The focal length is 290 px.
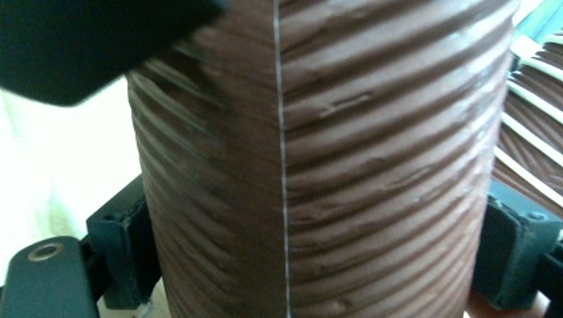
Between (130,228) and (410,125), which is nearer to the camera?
(410,125)

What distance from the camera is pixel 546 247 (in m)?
0.064

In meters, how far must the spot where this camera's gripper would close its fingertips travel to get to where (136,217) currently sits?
0.063

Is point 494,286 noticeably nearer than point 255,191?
No

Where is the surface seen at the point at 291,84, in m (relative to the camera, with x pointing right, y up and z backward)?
(0.001, 0.009, -0.037)

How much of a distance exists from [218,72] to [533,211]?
0.247ft

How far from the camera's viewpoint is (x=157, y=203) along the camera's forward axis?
5.7cm

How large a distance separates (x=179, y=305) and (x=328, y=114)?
5.5 centimetres

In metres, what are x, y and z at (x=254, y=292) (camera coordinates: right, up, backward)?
(-0.005, -0.024, -0.051)

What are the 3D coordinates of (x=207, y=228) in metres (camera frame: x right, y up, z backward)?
(-0.013, -0.012, -0.050)

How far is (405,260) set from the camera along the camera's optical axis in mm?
51

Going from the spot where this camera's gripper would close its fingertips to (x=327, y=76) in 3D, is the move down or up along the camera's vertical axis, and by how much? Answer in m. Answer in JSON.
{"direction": "up", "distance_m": 0.017}

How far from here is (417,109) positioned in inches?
1.69

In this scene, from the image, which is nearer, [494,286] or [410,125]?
[410,125]

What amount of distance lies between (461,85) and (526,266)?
0.165 feet

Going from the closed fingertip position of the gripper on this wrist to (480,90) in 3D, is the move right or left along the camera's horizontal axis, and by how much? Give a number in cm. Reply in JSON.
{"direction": "right", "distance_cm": 2.3}

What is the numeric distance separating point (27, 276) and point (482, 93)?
8.7 centimetres

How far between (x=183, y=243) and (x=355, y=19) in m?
0.048

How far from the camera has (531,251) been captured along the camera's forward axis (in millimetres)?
64

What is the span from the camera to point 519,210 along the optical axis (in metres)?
0.066

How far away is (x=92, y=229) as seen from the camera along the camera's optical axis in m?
0.065

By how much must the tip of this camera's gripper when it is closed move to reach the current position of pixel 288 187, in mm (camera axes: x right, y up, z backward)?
(-8, 2, 70)

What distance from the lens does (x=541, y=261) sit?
65mm

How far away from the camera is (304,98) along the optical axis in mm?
38
